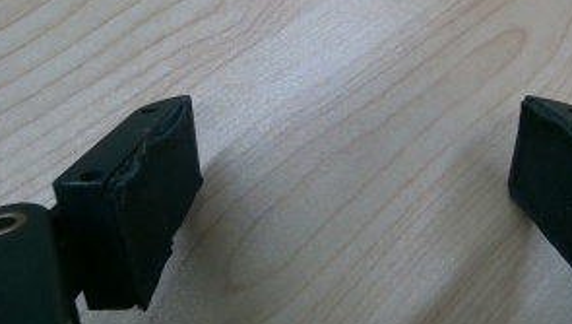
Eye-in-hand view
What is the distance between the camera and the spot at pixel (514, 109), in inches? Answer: 4.2
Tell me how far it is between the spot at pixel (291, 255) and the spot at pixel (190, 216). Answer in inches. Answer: 1.0
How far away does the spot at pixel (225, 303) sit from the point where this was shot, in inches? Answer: 3.8
